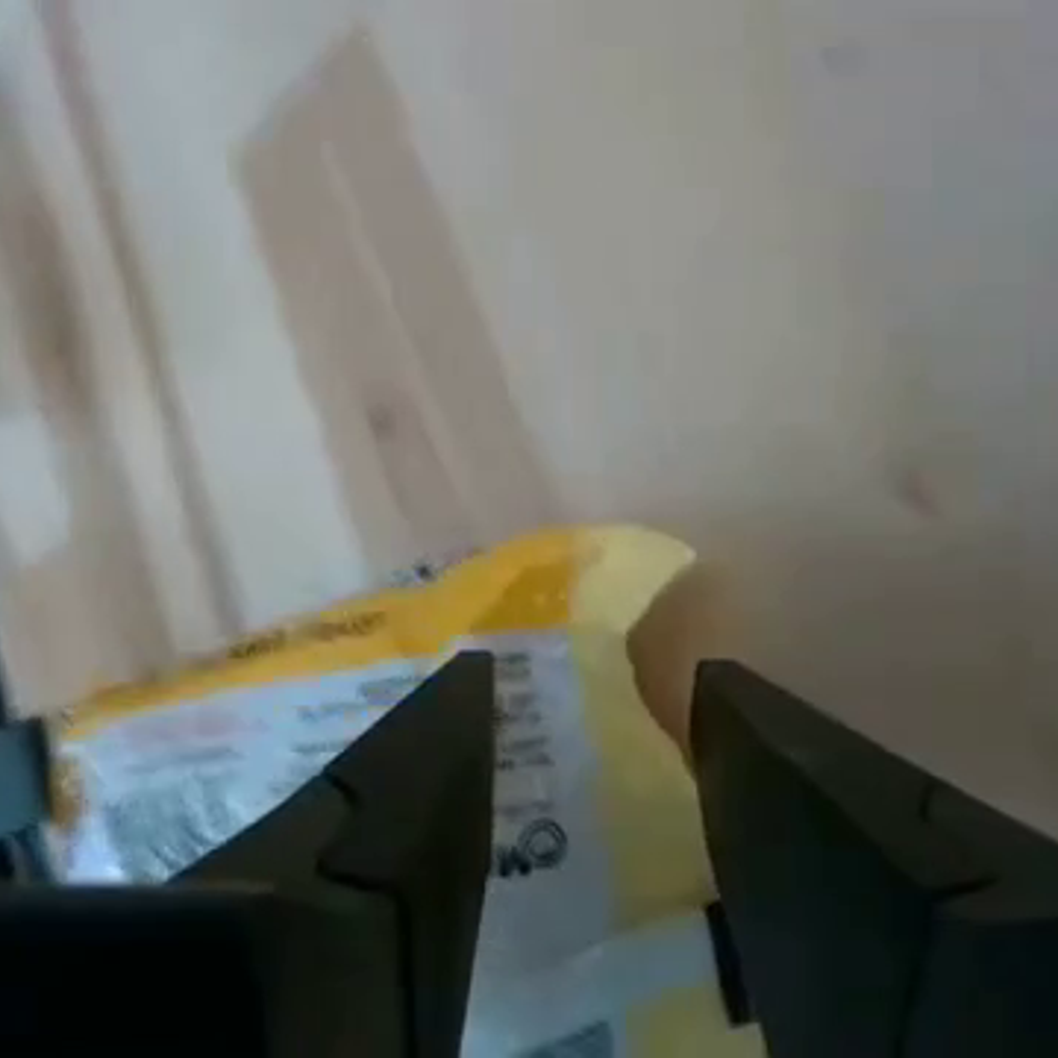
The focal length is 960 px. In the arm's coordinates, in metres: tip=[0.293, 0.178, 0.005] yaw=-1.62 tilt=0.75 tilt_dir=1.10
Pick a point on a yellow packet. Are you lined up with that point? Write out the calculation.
Yellow packet: pixel (630, 886)
Where the gripper would land if lowered straight down: (599, 696)
Offset right in the image ≈ 0.005 m
Offset up in the image ≈ -0.021 m
Image right, in the arm's axes = (cos(yaw), sin(yaw)) = (cos(-1.62), sin(-1.62)) = (-0.049, -0.999)
Image up, in the arm's axes = (-sin(yaw), cos(yaw)) = (0.999, -0.049)
Move = offset right · image right + offset up · image up = 0.005 · (-0.049, -0.999) + (-0.021) · (0.999, -0.049) = (-0.021, -0.004) m
Target = tip + move = (0.293, 0.178) + (-0.021, -0.004) = (0.272, 0.174) m
Distance to move = √((-0.021)² + (-0.004)²) = 0.021 m
Lined up (within 0.02 m)? 0.021 ≥ 0.02, so no
